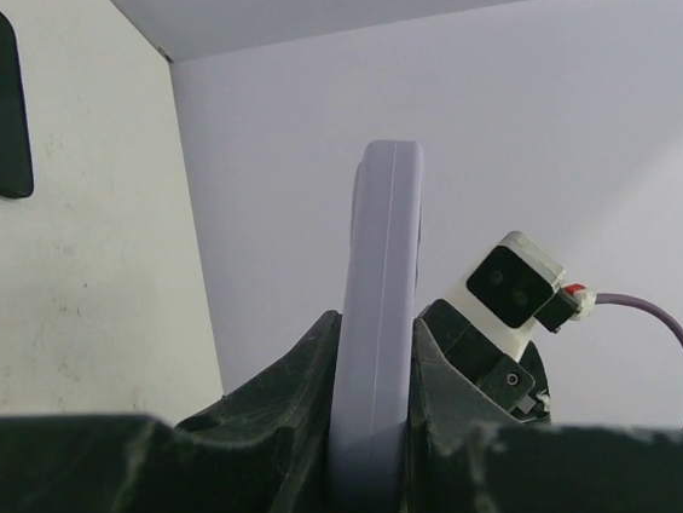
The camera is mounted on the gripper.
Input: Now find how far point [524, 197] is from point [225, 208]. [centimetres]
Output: 48.7
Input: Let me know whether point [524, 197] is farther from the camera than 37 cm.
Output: yes
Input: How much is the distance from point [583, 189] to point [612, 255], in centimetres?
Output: 11.9
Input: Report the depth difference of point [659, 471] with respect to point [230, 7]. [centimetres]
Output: -75.4
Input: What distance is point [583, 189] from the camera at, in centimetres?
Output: 82.6
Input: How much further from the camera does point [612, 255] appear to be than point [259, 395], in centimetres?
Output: 72.4
